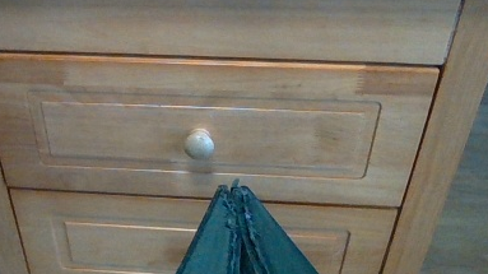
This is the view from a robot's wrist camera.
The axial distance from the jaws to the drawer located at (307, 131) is twenty-seven centimetres.
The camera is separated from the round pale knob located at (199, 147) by forty-two centimetres.
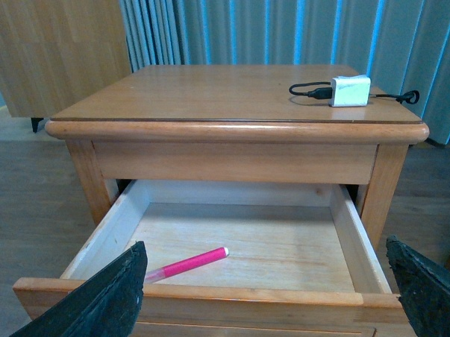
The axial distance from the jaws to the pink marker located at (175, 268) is twenty-two centimetres.
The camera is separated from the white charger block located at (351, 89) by thirty-eight centimetres.
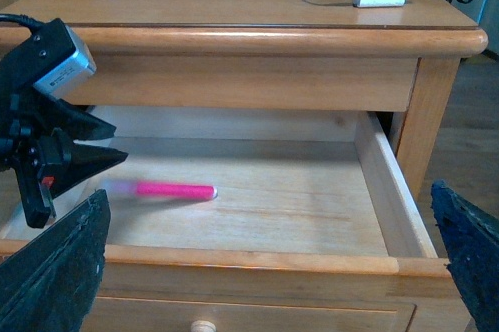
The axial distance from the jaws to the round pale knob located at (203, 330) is nine centimetres.
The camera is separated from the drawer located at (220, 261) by twenty-five centimetres.
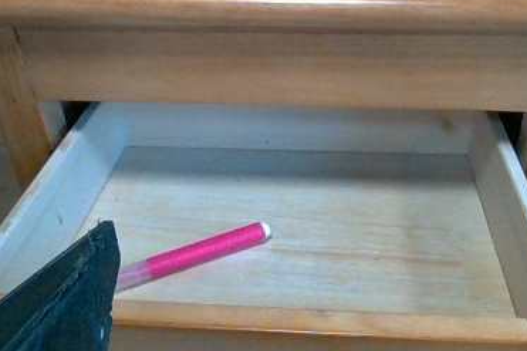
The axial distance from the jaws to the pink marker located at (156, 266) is twenty-two centimetres.
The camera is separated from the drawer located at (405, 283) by forty-one centimetres.
